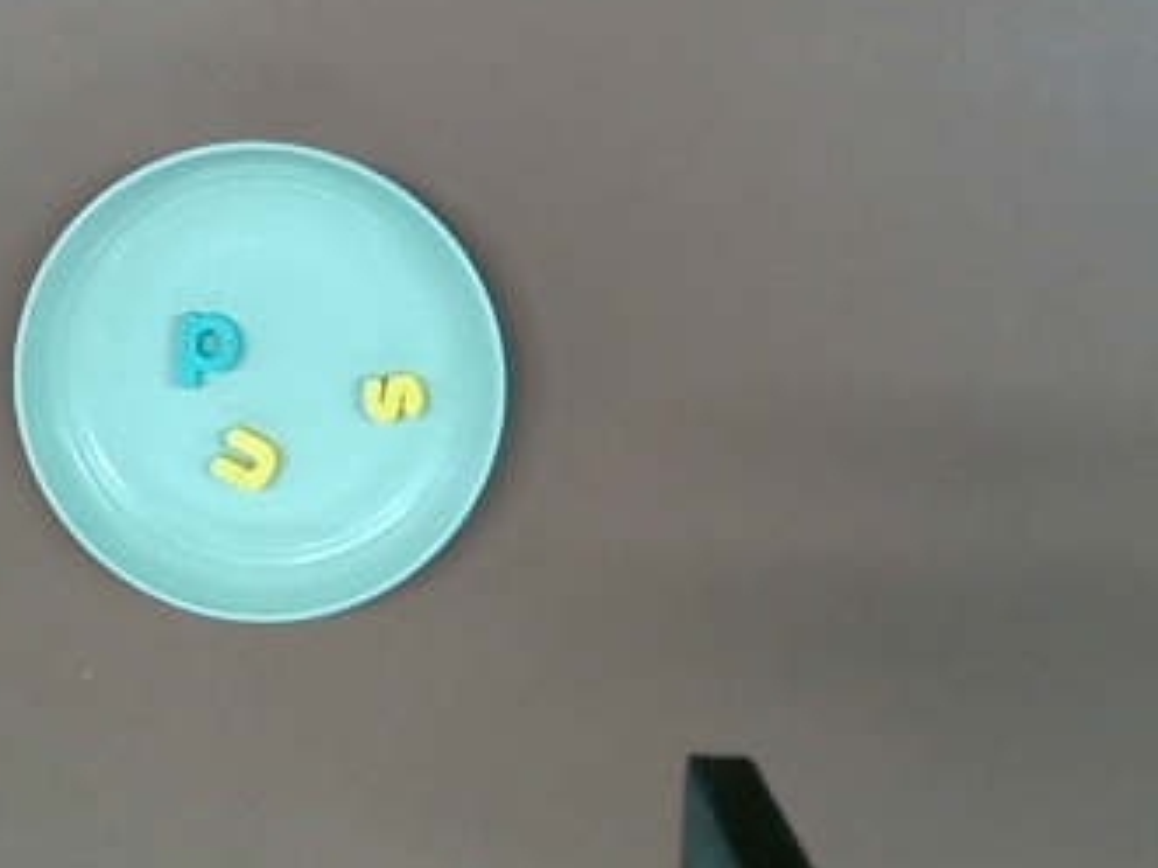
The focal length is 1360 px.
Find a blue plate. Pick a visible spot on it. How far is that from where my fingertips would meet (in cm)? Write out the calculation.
Where the fingertips would meet: pixel (297, 785), depth ≈ 16.4 cm
Blue plate: pixel (344, 285), depth ≈ 55.7 cm
Ahead = object depth − fingertip depth = 55.7 − 16.4 = 39.3 cm
Right of the fingertips ≈ -0.6 cm
Down from the fingertips ≈ -6.3 cm
Straight-line distance = √(ahead² + right² + down²) = √(39.3² + (-0.6)² + (-6.3)²) = 39.8 cm
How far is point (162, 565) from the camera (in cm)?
56.9
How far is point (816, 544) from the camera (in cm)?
57.2
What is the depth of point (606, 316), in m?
0.561
